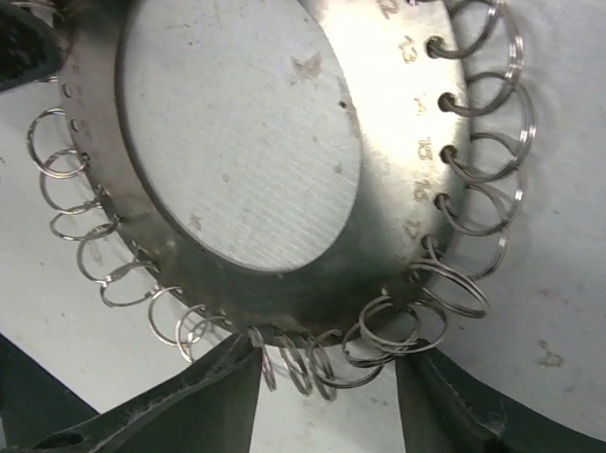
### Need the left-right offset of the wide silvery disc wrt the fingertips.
0.018 metres to the left

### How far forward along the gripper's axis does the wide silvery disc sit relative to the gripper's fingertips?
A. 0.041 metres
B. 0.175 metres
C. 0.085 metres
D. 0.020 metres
A. 0.041 metres

